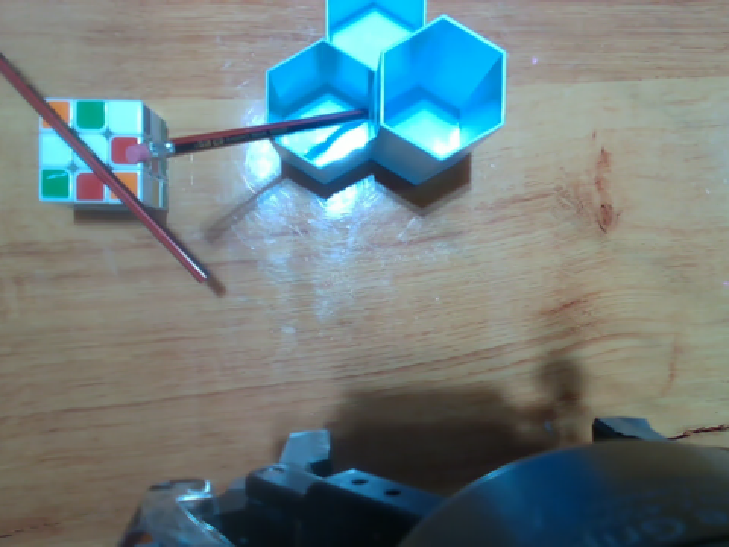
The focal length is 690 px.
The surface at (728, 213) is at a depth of 0.432m.
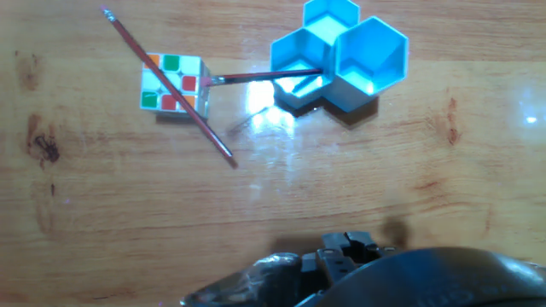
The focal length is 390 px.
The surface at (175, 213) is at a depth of 0.427m.
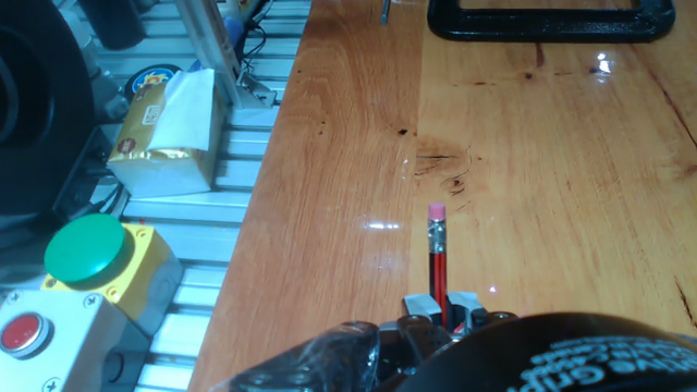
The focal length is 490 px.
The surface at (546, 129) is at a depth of 0.517m.
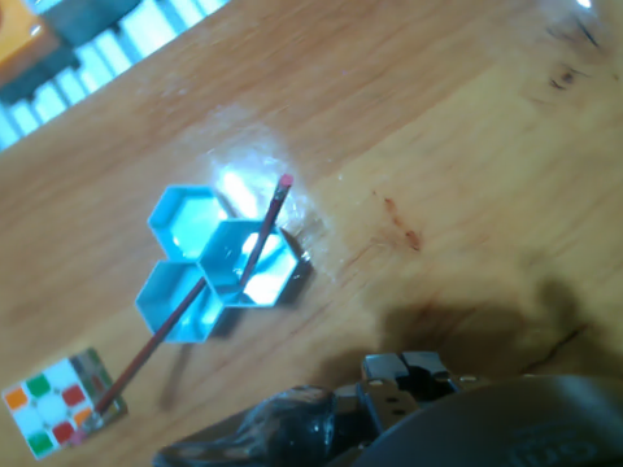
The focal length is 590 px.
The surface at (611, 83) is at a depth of 0.488m.
